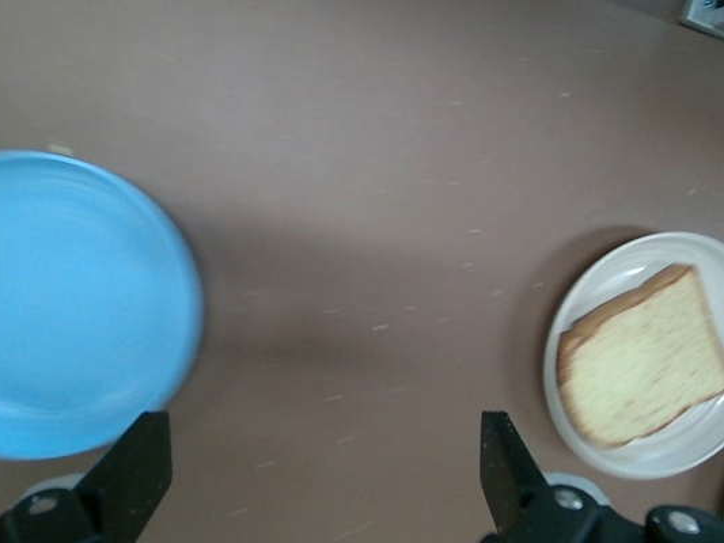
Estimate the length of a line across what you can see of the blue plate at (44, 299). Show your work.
Real size ≈ 19.8 cm
Edge pixels: (62, 156), (62, 456)
Size in pixels = 456 - 156 = 300 px
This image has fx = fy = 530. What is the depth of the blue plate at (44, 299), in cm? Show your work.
Depth = focal length × real size / size in pixels = 530 × 19.8 / 300 = 35.0 cm
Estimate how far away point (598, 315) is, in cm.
40.8
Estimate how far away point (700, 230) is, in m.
0.436
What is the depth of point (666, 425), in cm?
42.7
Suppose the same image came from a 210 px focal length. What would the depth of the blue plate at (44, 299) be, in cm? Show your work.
Depth = focal length × real size / size in pixels = 210 × 19.8 / 300 = 13.9 cm
